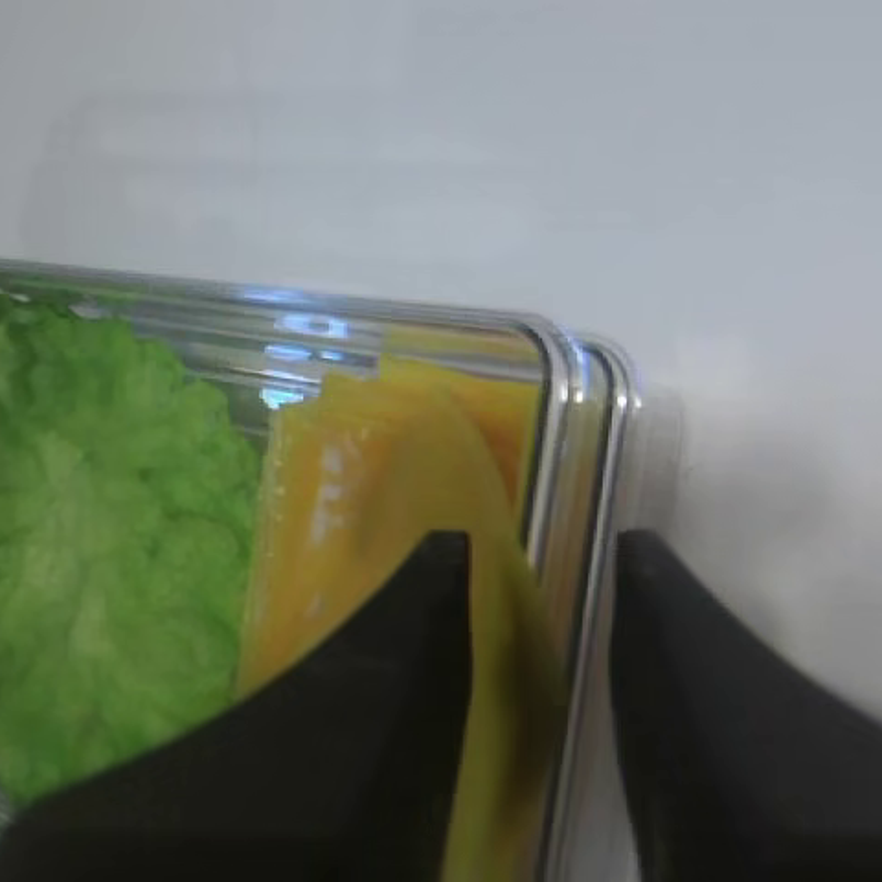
Lining my fingers up with the yellow cheese at <383, 498> takes a sideways move of 1.2 inches to the left.
Ignoring sideways offset, the yellow cheese at <383, 498> is ahead of the fingertips along the approach axis by 1.9 inches.
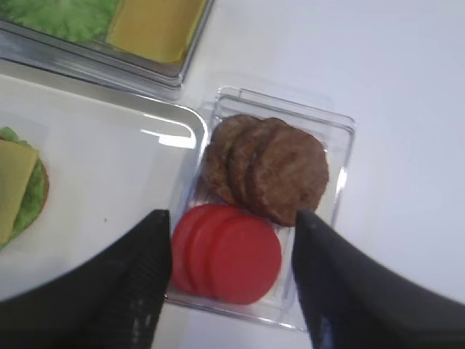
Ignoring sideways offset, the red slices at <229, 255> are ahead of the fingertips along the approach axis by 6.0 inches.
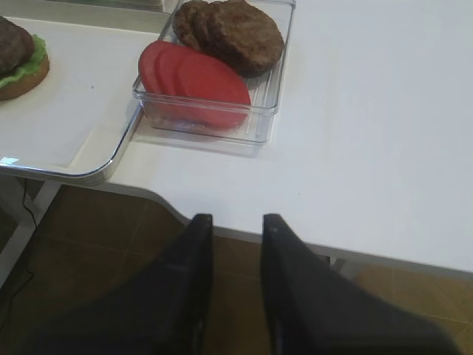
Ignoring sideways offset, the hamburger at <19, 56> is ahead of the fingertips along the approach axis by 11.3 inches.
